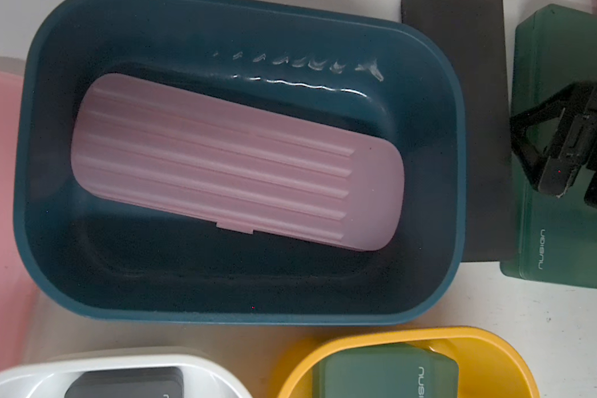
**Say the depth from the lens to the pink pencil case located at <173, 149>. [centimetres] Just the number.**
24.0

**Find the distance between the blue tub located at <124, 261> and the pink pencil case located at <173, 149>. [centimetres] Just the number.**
7.7

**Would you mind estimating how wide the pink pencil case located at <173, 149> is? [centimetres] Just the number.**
7.4

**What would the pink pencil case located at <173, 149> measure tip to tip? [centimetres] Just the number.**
21.7

